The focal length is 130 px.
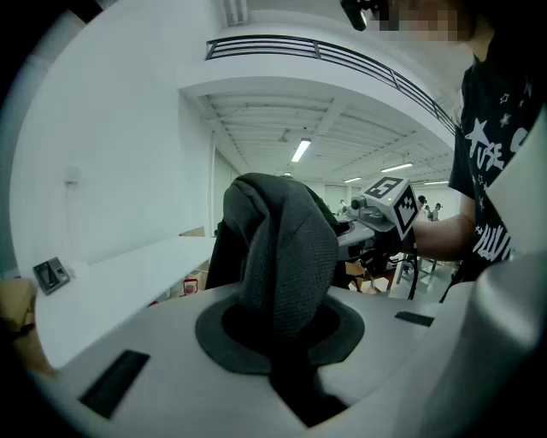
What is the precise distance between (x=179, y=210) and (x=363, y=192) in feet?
5.664

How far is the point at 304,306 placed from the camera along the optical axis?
66mm

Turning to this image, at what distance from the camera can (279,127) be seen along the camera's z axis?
2.351m

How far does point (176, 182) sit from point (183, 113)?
0.885m

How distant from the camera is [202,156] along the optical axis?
1.804m

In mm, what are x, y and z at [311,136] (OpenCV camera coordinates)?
(807, -1813, 2522)

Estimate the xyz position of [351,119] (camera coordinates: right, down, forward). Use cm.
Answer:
(138.8, -179.3, 179.0)

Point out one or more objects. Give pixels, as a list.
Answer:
- backpack strap (286, 249)

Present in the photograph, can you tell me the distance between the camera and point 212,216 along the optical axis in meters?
2.243

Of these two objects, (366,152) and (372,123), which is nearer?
(372,123)

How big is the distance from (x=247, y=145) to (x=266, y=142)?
0.570 m

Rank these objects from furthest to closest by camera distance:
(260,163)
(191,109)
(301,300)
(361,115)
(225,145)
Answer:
(260,163) > (225,145) > (361,115) > (191,109) > (301,300)

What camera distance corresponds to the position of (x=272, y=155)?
3.846 meters

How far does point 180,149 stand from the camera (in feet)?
4.061

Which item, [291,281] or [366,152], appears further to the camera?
[366,152]

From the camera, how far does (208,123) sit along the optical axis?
1.794 meters

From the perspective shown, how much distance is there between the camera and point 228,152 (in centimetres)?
318.9

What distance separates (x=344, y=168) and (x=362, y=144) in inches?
74.58
